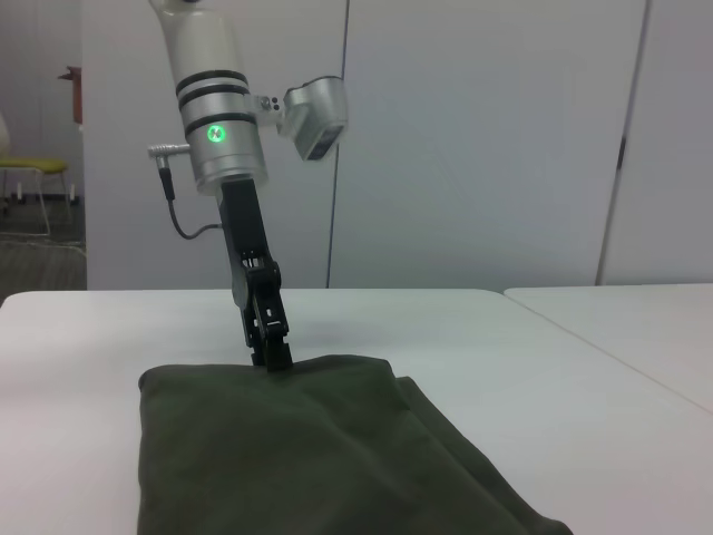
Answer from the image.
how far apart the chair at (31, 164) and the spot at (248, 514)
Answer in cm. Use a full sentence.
The segment joining the chair at (31, 164) and the spot at (248, 514) has a length of 391.1 cm.
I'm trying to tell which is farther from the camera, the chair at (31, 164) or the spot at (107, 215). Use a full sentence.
Depth comparison of the chair at (31, 164) and the spot at (107, 215): the farther is the chair at (31, 164).
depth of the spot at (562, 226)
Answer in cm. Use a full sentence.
Seen from the camera, the spot at (562, 226) lies at a depth of 97.8 cm.
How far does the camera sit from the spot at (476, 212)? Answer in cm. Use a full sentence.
In this image, the depth of the spot at (476, 212) is roughly 98.1 cm.
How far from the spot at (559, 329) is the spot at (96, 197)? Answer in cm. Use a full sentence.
The Euclidean distance from the spot at (96, 197) to the spot at (559, 329) measures 69.9 cm.
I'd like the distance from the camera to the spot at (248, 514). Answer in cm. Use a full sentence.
From the lens, the spot at (248, 514) is about 33.2 cm away.
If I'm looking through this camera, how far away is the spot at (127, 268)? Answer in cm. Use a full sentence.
Seen from the camera, the spot at (127, 268) lies at a depth of 105.5 cm.
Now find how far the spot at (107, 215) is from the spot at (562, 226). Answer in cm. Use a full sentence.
distance from the spot at (562, 226) to the spot at (107, 215) is roughly 67.7 cm
